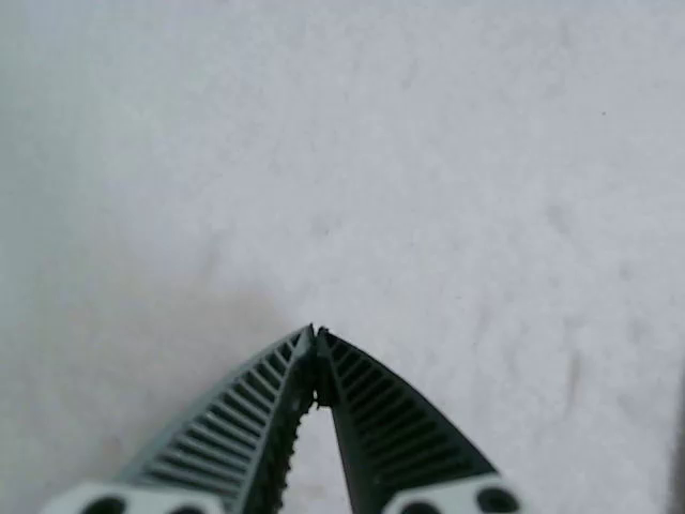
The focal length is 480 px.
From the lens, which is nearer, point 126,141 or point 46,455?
point 46,455

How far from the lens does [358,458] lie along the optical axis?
8.9 centimetres

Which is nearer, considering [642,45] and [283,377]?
[283,377]

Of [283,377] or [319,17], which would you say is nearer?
[283,377]

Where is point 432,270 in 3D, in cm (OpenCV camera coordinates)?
(2.8, 0.4, 14.8)

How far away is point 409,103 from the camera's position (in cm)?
16.0

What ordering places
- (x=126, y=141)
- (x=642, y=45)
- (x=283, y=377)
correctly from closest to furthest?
(x=283, y=377), (x=126, y=141), (x=642, y=45)

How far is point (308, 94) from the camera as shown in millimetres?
157

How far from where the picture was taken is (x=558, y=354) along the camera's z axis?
0.15 metres

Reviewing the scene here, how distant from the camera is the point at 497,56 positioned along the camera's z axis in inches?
6.57

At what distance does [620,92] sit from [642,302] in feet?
0.24

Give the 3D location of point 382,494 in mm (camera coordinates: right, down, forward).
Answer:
(7, 39, 81)

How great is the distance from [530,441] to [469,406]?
20 millimetres

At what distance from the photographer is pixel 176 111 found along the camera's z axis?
15.1cm

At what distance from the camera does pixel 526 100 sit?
0.16m

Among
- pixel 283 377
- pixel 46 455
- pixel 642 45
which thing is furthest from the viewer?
pixel 642 45

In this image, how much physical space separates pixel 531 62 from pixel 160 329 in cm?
14.9

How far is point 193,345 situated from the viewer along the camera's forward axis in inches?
5.38

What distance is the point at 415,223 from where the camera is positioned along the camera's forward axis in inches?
5.94

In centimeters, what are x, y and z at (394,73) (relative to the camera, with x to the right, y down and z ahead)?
(1.7, -6.2, 16.1)

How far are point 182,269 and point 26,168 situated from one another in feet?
0.18

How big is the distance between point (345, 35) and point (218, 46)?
42 mm

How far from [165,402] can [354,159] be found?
0.09m
